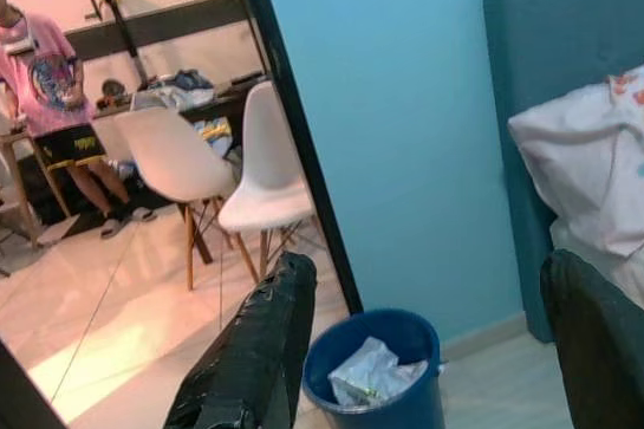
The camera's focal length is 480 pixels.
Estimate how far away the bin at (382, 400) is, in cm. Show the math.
Actual size ~ 24.4 cm
Edges: (317, 405), (440, 396)
Size in pixels = sqrt((440 - 317)**2 + (405 - 396)**2) = 123 px
Depth = focal length * actual size / size in pixels = 480 * 24.4 / 123 = 95.2 cm
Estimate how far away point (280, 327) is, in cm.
7.8
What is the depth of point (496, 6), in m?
0.930
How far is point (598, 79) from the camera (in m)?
1.011
